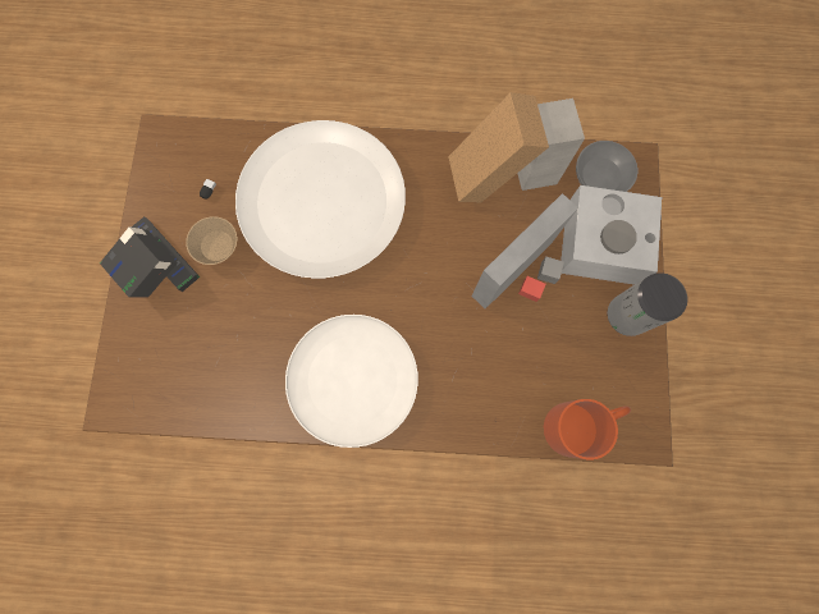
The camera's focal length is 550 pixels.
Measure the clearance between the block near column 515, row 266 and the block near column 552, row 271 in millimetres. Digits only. 10
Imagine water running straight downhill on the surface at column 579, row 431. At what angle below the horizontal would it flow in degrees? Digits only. 0
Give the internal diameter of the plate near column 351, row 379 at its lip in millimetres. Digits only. 190
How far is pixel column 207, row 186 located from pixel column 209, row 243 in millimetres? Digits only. 93
